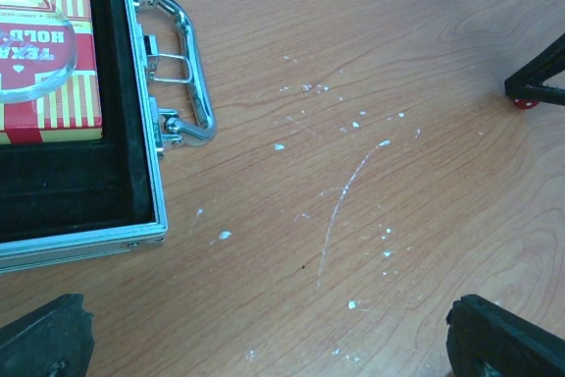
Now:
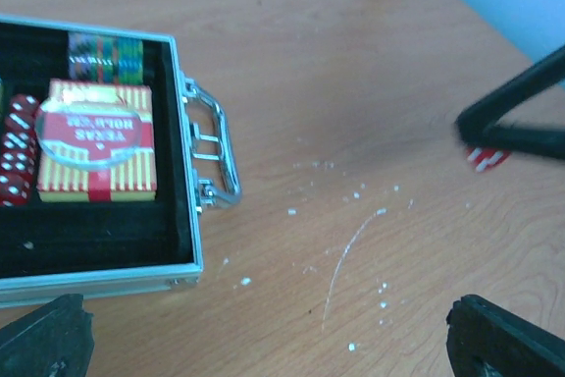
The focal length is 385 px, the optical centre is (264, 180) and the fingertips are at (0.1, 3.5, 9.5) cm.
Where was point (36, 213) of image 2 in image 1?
out of view
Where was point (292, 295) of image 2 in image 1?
[282, 248]
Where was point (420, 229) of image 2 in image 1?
[428, 162]
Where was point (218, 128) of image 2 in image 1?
[184, 42]
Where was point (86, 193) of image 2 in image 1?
[5, 134]
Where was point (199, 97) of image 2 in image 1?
[157, 1]
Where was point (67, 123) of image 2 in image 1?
out of view
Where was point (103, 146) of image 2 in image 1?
[23, 68]
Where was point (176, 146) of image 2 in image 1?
[125, 67]
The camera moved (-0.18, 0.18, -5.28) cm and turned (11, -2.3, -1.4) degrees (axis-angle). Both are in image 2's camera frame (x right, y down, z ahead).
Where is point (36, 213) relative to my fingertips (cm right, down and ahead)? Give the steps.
In image 1: out of view, so can't triangulate
Estimated depth ~ 21.6 cm
Right of the camera = (x - centre x) * depth / focal length = (36 - 264) * 21.6 / 385 = -12.8 cm
Down from the camera = (y - centre y) * depth / focal length = (213 - 180) * 21.6 / 385 = 1.9 cm
From the fingertips = (right, down, depth) - fingertips = (-12.8, 1.9, 21.6) - (0.1, 3.5, 9.5) = (-12.9, -1.6, 12.1) cm
Between the fingers? no
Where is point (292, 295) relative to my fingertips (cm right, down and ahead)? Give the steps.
In image 1: (282, 248)
Lens distortion: small
Corrected for the turn = (282, 248) rotated by (-11, 2.3, 1.4) degrees = (296, 329)
Parallax in y = 329 - 295 = 34 px
Pixels from centre = 329 - 180 = 149 px
Depth = (focal length * move down - pixels from centre * move ahead) / parallax = (385 * 0.18 - 149 * (-5.28)) / 34 = (69.3 - (-786.72)) / 34 = 856.02 / 34 = 25.2 cm
Right of the camera = (x - centre x) * depth / focal length = (292 - 264) * 25.2 / 385 = 1.8 cm
Down from the camera = (y - centre y) * depth / focal length = (295 - 180) * 25.2 / 385 = 7.5 cm
From the fingertips = (right, down, depth) - fingertips = (1.8, 7.5, 25.2) - (0.1, 3.5, 9.5) = (1.7, 4.0, 15.7) cm
Between the fingers? no
